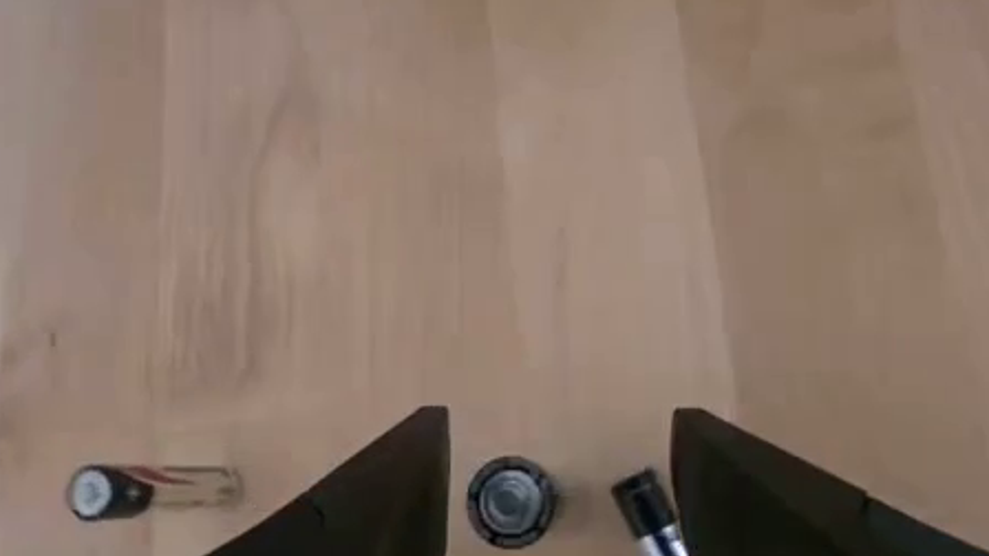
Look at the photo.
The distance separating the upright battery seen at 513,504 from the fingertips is 0.5 inches.
